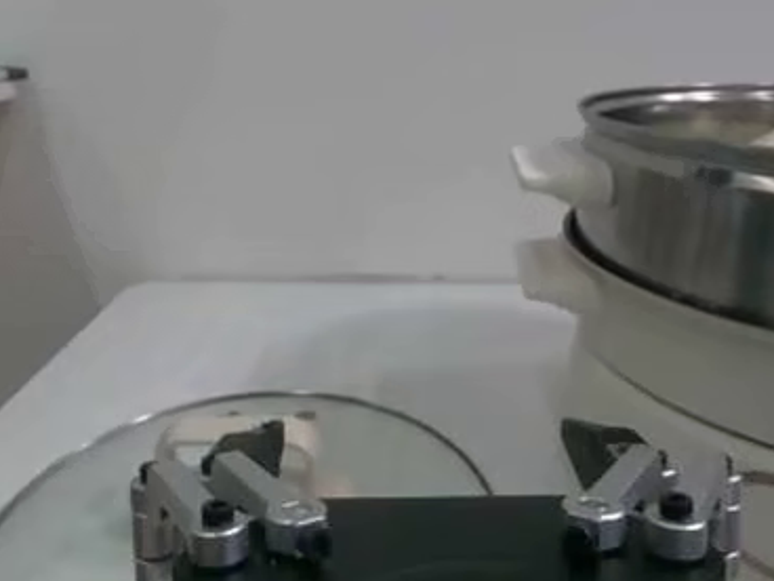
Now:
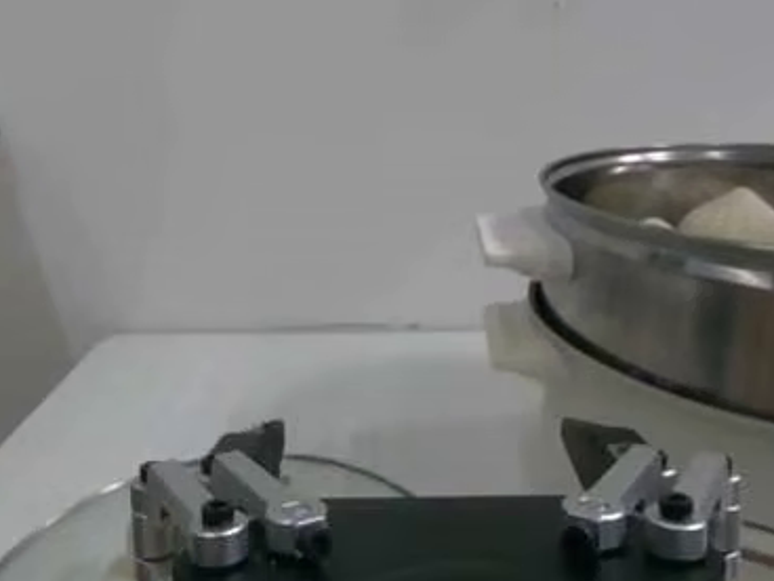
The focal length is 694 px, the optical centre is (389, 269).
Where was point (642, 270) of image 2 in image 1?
[685, 188]
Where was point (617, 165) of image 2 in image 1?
[658, 103]
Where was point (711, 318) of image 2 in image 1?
[757, 235]
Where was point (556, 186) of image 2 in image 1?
[596, 113]
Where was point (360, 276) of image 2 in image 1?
[388, 225]
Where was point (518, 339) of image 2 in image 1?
[552, 272]
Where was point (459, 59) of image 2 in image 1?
[493, 1]
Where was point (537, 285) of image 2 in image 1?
[573, 218]
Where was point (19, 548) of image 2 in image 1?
[48, 473]
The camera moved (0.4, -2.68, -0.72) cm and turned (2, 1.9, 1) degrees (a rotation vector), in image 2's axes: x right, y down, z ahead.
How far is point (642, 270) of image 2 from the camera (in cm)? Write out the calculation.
Same point in image 1: (685, 188)
Lens distortion: small
Corrected for the turn = (685, 188) rotated by (-2, -1.9, -1) degrees = (656, 209)
Disparity in y = 209 - 270 = -61 px
Pixels from centre = 209 - 269 = -60 px
Depth = (focal length * move down - pixels from centre * move ahead) / disparity = (694 * (-2.68) - (-60) * (-0.72)) / (-61) = (-1859.92 - 43.2) / (-61) = -1903.12 / (-61) = 31.2 cm
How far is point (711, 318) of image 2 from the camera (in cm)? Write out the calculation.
Same point in image 1: (757, 235)
Lens distortion: small
Corrected for the turn = (757, 235) rotated by (-2, -1.9, -1) degrees = (727, 254)
Disparity in y = 254 - 318 = -64 px
Pixels from centre = 254 - 269 = -15 px
Depth = (focal length * move down - pixels from centre * move ahead) / disparity = (694 * (-2.68) - (-15) * (-0.72)) / (-64) = (-1859.92 - 10.8) / (-64) = -1870.72 / (-64) = 29.2 cm
